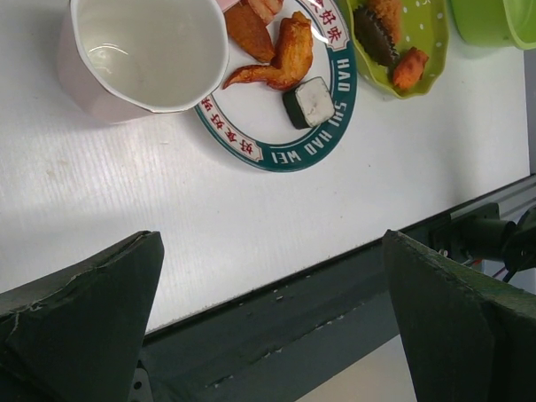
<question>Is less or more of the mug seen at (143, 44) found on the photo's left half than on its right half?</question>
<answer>more</answer>
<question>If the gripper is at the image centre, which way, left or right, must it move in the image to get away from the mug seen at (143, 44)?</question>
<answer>right</answer>
